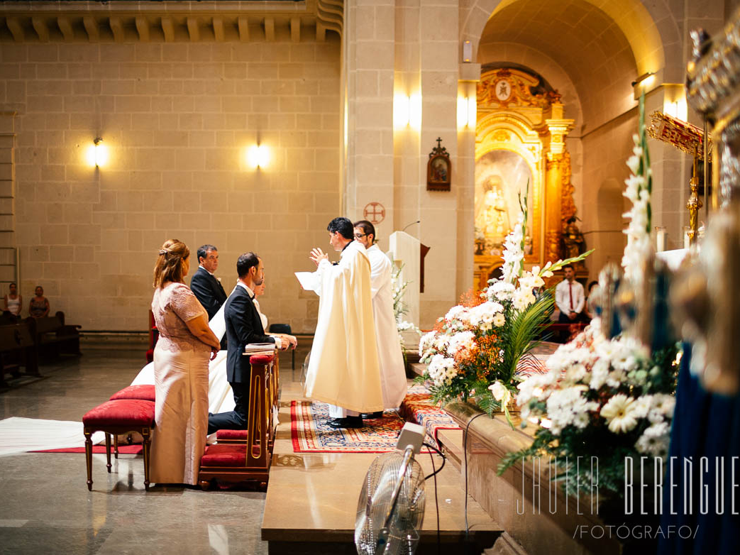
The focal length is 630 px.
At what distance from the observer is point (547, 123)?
39.9ft

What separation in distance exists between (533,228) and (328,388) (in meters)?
8.41

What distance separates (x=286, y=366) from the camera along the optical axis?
32.3 ft

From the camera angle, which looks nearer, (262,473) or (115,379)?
(262,473)

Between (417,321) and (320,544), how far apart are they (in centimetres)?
507

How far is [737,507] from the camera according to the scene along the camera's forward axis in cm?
132

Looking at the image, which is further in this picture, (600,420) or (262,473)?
(262,473)

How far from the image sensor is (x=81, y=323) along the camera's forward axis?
12.2 meters

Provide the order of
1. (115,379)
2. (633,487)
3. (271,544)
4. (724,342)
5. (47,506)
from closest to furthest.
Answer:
(724,342), (633,487), (271,544), (47,506), (115,379)

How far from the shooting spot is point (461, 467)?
3917 millimetres

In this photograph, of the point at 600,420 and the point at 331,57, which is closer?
the point at 600,420

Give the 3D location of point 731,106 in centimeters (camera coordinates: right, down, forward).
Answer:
(68, -32, 117)

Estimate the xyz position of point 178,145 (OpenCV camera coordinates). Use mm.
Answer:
(-3677, -2527, 12076)

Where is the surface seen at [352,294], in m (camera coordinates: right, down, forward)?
(-0.15, 0.15, 5.27)

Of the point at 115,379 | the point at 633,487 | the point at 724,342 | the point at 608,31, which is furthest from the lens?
the point at 608,31

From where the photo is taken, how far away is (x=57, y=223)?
12158 mm

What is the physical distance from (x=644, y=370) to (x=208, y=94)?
11577mm

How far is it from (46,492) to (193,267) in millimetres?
8141

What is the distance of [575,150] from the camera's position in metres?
12.7

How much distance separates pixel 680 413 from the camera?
57.4 inches

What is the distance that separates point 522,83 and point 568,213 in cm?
273

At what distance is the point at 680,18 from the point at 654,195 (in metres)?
2.53

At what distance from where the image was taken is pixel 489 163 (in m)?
12.6
